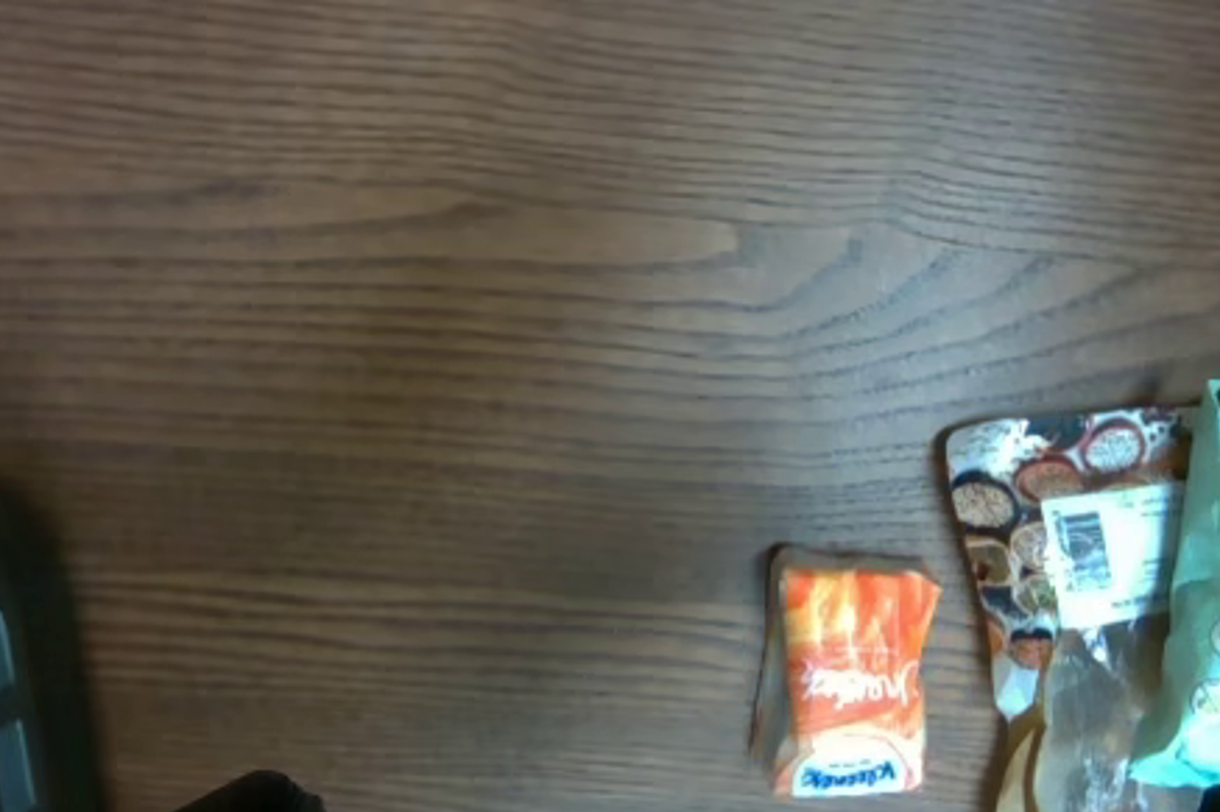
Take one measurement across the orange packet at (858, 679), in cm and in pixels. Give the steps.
Real size ≈ 4.9 cm
Endpoints: (763, 670), (918, 685)
Size in the image = √((918 − 763)² + (685 − 670)²) = 156 px
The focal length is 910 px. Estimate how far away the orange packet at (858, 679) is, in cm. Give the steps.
Depth = focal length × real size ÷ size in the image = 910 × 4.9 ÷ 156 = 28.6 cm
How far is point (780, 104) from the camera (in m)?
0.28
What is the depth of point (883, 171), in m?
0.28
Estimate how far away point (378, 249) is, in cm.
27.9
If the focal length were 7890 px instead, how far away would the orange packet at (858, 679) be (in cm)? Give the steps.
Depth = focal length × real size ÷ size in the image = 7890 × 4.9 ÷ 156 = 247.8 cm
